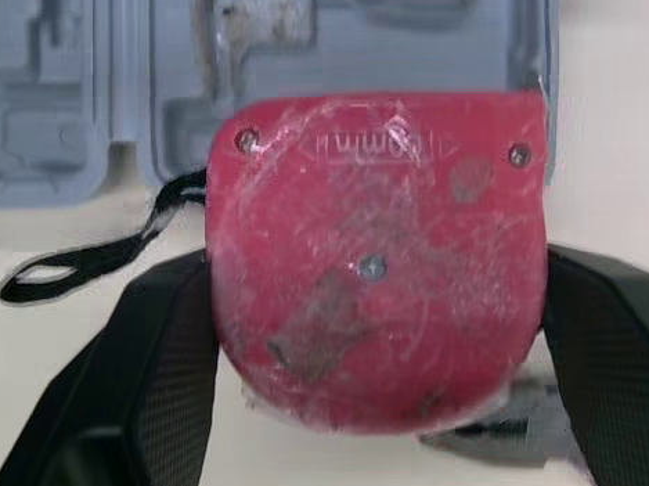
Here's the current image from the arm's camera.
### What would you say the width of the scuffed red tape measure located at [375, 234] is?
0.055 meters

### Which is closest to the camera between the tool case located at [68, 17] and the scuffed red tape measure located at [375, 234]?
the scuffed red tape measure

